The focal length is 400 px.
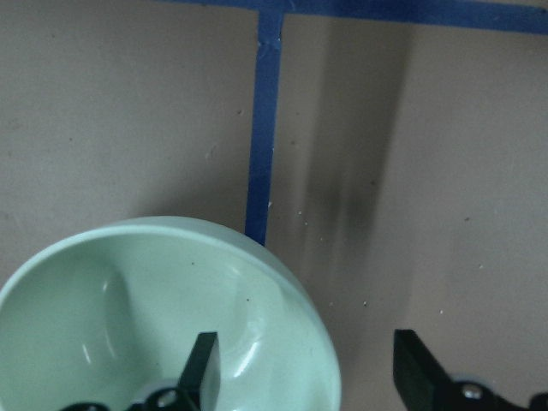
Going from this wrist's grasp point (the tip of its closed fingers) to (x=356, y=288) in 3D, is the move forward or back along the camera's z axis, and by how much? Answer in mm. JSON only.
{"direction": "forward", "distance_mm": 32}

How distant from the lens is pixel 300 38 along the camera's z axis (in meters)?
0.159

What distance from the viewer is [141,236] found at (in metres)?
0.178

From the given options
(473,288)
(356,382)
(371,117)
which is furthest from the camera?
(356,382)

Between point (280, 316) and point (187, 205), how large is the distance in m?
0.067

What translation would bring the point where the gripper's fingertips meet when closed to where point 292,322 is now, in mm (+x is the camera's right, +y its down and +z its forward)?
(-4, -6, 18)

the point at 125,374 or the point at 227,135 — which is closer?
the point at 227,135

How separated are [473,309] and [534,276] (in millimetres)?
31

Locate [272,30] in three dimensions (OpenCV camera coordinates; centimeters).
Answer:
(-0.1, -7.1, 15.9)

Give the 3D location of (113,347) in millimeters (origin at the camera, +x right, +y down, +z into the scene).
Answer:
(-80, 70, 197)

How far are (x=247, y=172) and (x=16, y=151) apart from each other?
106 millimetres

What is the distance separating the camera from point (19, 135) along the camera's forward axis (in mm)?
178

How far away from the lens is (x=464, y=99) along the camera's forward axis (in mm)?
163

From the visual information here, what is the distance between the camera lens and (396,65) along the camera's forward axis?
0.528 ft

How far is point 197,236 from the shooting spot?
14.4cm

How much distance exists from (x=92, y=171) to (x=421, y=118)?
0.483ft

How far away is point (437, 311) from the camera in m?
0.195

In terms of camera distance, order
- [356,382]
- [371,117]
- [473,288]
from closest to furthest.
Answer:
[371,117], [473,288], [356,382]

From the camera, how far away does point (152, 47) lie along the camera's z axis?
16.3 centimetres

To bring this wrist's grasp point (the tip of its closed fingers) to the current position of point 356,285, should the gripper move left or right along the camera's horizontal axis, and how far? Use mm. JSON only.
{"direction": "right", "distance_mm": 27}

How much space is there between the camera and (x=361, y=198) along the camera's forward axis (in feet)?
0.586

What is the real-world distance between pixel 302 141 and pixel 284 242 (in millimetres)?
48

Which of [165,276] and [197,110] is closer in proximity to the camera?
[197,110]

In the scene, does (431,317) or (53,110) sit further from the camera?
(431,317)

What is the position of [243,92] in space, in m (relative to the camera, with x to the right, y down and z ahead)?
(-0.013, -0.048, 0.167)

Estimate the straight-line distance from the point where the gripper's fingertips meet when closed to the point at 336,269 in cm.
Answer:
4.4

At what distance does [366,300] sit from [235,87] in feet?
0.384
